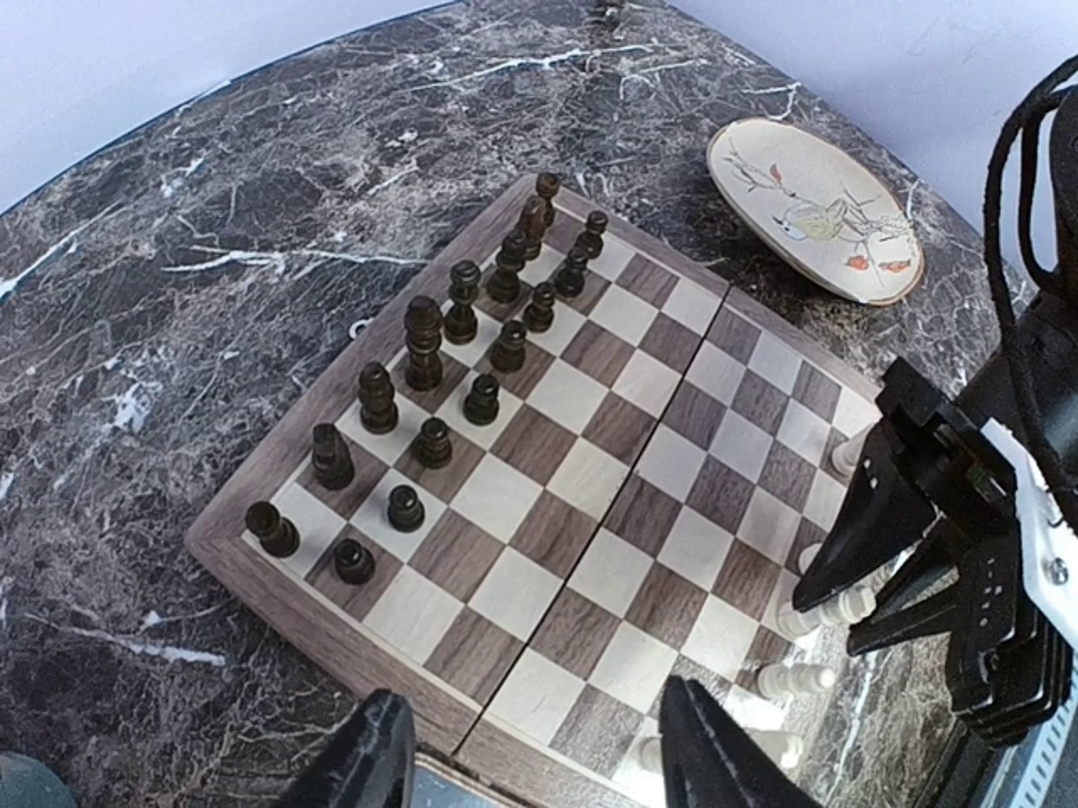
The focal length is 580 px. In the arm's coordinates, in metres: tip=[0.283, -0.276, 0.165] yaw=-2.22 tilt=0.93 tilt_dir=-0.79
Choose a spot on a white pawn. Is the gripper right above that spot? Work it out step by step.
White pawn: pixel (777, 680)
Where the gripper would land: (476, 703)
Offset right in the image ≈ 0.126 m
Offset up in the image ≈ 0.001 m
Image right, in the arm's axes = (cos(yaw), sin(yaw)) = (cos(-2.22), sin(-2.22)) = (-0.605, -0.797)
Image up, in the arm's axes = (-sin(yaw), cos(yaw)) = (0.797, -0.605)
Move = offset right * image right + offset up * image up = 0.126 * (-0.605, -0.797) + 0.001 * (0.797, -0.605) = (-0.075, -0.101) m
New position = tip + move = (0.283, -0.276) + (-0.075, -0.101) = (0.208, -0.377) m
Length of the move = sqrt((-0.075)^2 + (-0.101)^2) = 0.126 m
Lined up (within 0.02 m)? 0.126 >= 0.02, so no
